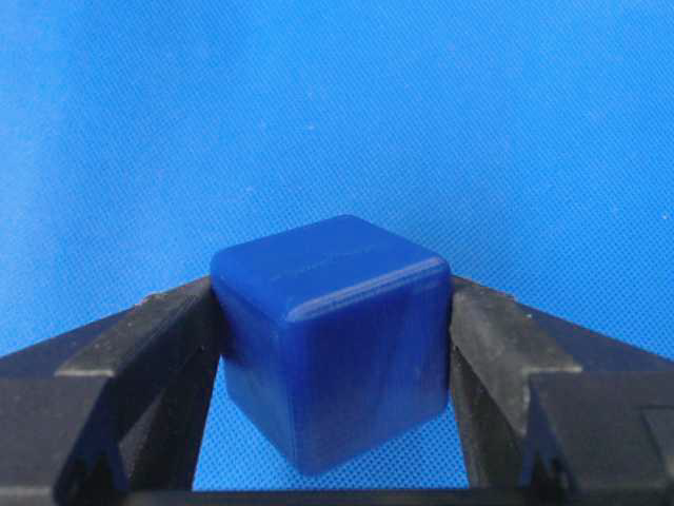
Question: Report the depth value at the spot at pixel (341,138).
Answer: 210 mm

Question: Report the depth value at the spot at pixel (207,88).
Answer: 212 mm

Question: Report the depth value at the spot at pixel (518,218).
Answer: 205 mm

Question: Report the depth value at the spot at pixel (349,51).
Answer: 216 mm

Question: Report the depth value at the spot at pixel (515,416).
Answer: 99 mm

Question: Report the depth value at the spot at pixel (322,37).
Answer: 217 mm

